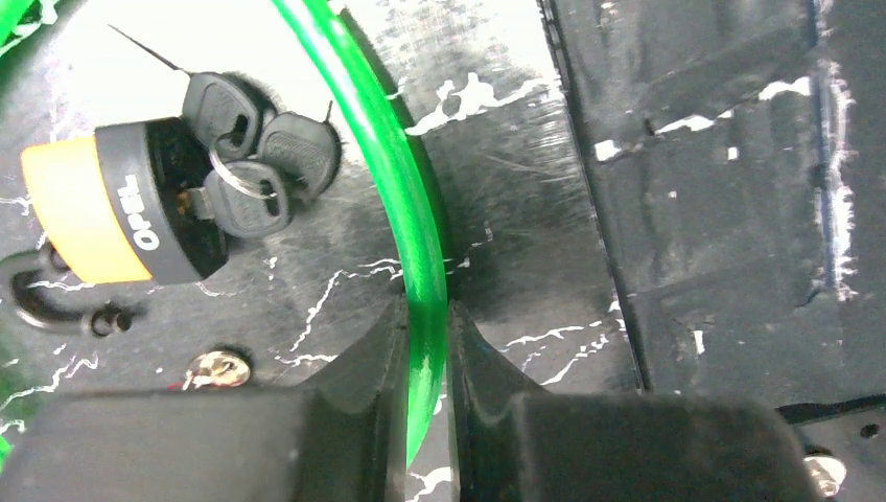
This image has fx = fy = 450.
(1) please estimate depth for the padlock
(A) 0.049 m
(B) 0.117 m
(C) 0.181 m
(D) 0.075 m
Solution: (B) 0.117 m
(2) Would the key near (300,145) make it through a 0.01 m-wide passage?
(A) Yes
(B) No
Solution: (B) No
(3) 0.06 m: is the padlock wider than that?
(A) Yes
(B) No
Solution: (B) No
